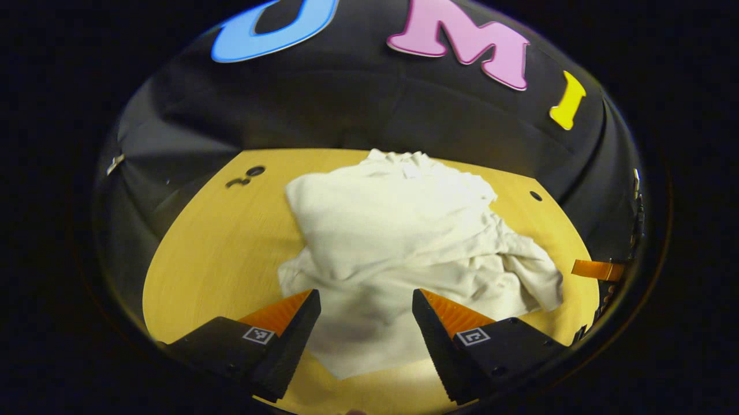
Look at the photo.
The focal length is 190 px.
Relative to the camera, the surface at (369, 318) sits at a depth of 6.7 inches.
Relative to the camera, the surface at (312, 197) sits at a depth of 10.5 inches.
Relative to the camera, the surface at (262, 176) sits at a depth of 14.8 inches.
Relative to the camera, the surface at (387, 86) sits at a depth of 11.5 inches.
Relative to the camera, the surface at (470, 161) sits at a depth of 18.9 inches.
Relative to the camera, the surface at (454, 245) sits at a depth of 9.4 inches.
